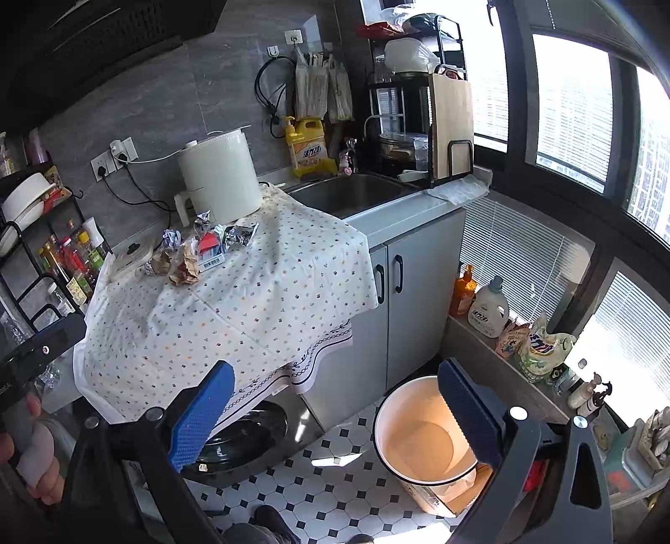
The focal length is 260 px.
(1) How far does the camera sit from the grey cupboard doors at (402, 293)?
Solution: 70.9 centimeters or so.
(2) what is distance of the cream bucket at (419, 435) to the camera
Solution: It's roughly 59.2 centimeters from the lens.
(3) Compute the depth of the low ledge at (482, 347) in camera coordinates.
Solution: Somewhere near 87.5 centimeters.
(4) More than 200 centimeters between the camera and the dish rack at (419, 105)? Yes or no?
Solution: no
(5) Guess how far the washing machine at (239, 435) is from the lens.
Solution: Depth: 68.5 centimeters.
